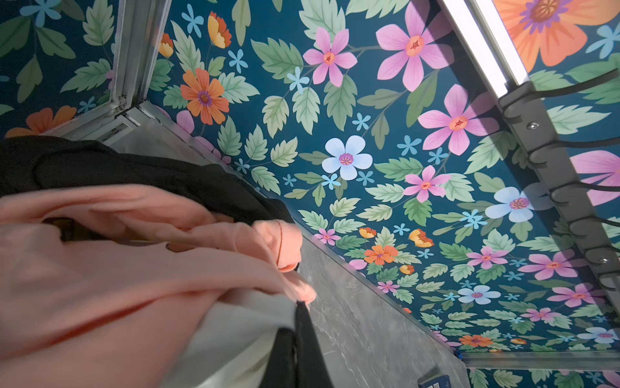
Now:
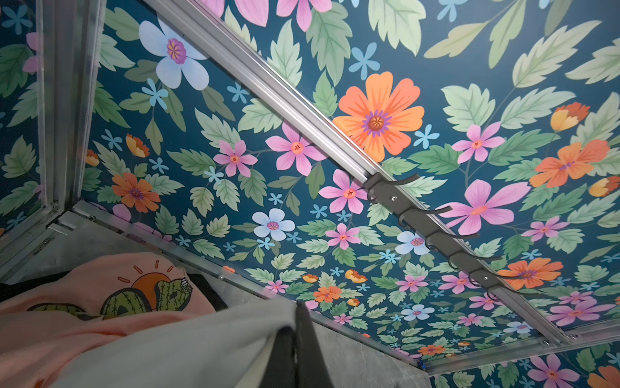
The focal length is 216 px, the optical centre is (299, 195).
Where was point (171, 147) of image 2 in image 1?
[258, 35]
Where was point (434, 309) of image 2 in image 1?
[500, 295]
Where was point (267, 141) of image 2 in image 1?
[379, 32]
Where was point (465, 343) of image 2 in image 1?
[520, 341]
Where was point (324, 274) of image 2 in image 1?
[385, 229]
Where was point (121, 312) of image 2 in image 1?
hidden
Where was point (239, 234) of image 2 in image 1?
[304, 166]
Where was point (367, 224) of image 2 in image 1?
[463, 171]
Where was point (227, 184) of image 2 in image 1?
[310, 95]
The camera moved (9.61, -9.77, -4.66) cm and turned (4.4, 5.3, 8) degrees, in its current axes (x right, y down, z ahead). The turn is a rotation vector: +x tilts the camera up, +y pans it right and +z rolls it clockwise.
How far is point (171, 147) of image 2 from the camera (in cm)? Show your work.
Match in image 1: (258, 35)
Lens distortion: small, but non-square pixels can throw off triangulation
Estimated depth ≈ 35.0 cm
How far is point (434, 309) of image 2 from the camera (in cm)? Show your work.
Match in image 1: (500, 295)
Lens distortion: small, but non-square pixels can throw off triangulation
Estimated depth ≈ 61.0 cm
